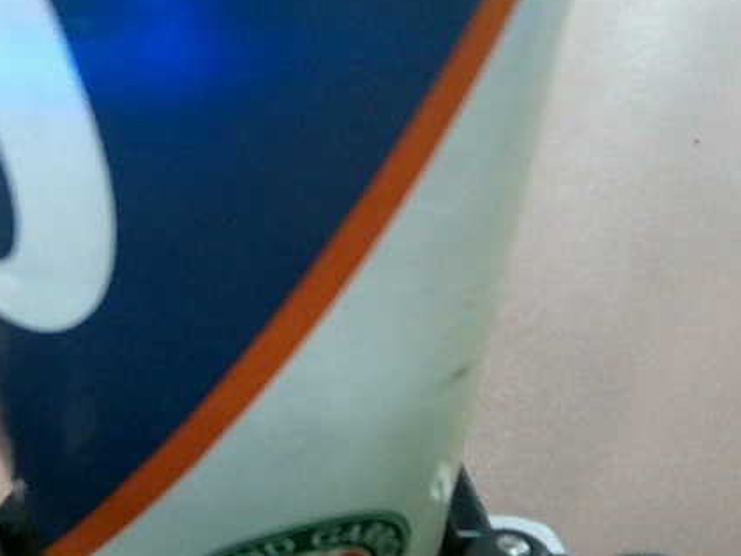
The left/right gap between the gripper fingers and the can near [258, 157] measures 0.3 in to the right.
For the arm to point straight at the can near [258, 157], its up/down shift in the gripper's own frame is 3.1 in up.
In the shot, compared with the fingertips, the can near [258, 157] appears higher.
